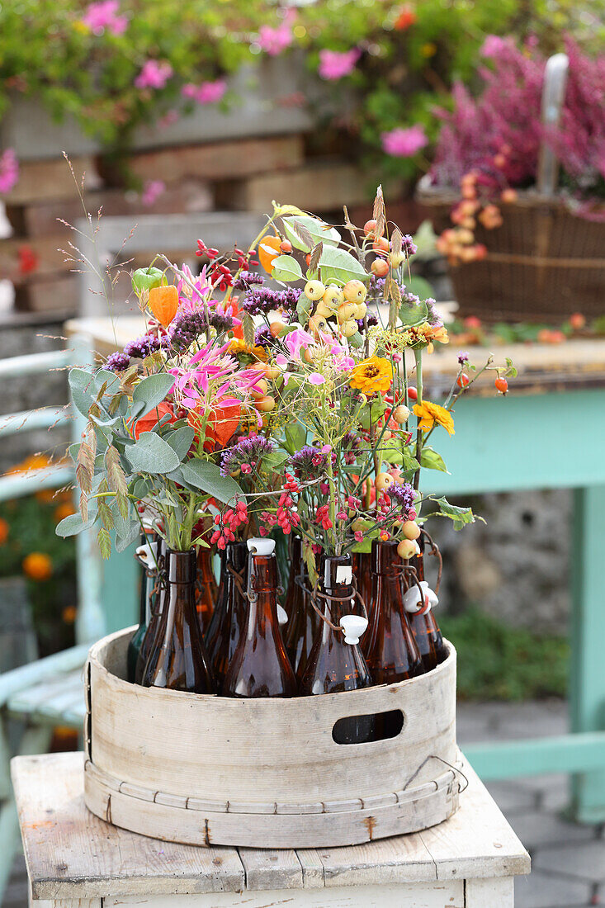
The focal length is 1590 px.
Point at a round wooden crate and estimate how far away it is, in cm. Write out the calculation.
Location: (264, 762)
Opposite edges: (87, 754), (455, 770)
Span in pixels = √((455 − 87)² + (770 − 754)²) = 368 px
Actual span ≈ 33.8 cm
Depth = focal length × actual span ÷ span in pixels = 1590 × 33.8 ÷ 368 = 146.0 cm
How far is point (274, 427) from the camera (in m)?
1.46
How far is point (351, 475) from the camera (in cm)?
148.6
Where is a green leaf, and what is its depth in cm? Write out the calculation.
Location: (210, 480)
Opposite edges: (182, 464), (241, 494)
Span in pixels = √((241 − 182)² + (494 − 464)²) = 66 px
Actual span ≈ 5.8 cm
Depth = focal length × actual span ÷ span in pixels = 1590 × 5.8 ÷ 66 = 139.7 cm
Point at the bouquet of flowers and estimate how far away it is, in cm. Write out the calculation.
Location: (271, 399)
Opposite edges: (57, 529), (439, 323)
Span in pixels = √((439 − 57)² + (529 − 323)²) = 434 px
Actual span ≈ 39.2 cm
Depth = focal length × actual span ÷ span in pixels = 1590 × 39.2 ÷ 434 = 143.6 cm
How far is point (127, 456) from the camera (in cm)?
137.5
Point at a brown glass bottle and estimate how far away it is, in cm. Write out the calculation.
Location: (337, 653)
Opposite edges: (330, 556), (346, 742)
Span in pixels = √((346 − 330)² + (742 − 556)²) = 187 px
Actual span ≈ 17.2 cm
Depth = focal length × actual span ÷ span in pixels = 1590 × 17.2 ÷ 187 = 146.2 cm
